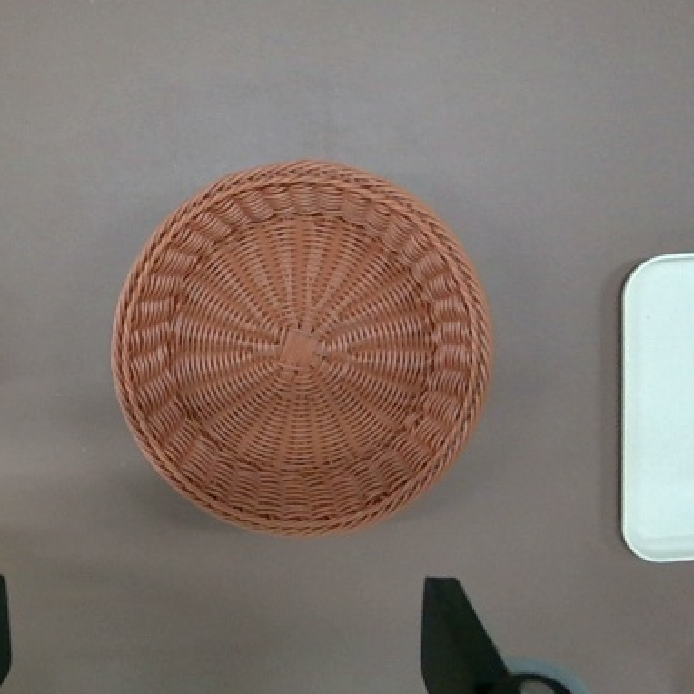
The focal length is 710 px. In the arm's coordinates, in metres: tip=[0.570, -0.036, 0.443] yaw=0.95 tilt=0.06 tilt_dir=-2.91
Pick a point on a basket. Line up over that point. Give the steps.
Basket: pixel (302, 335)
Going straight down, the gripper lands at: (278, 359)
Offset right in the image ≈ 0.020 m
Offset up in the image ≈ 0.020 m
Image right, in the arm's axes = (cos(yaw), sin(yaw)) = (cos(0.95), sin(0.95)) = (0.582, 0.813)
Image up, in the arm's axes = (-sin(yaw), cos(yaw)) = (-0.813, 0.582)
Move = offset right * image right + offset up * image up = 0.020 * (0.582, 0.813) + 0.020 * (-0.813, 0.582) = (-0.005, 0.028) m
Goal = tip + move = (0.570, -0.036) + (-0.005, 0.028) = (0.565, -0.008) m
Distance to move = sqrt((-0.005)^2 + 0.028^2) = 0.028 m
Already lined up (within 0.02 m)? 0.028 >= 0.02, so no
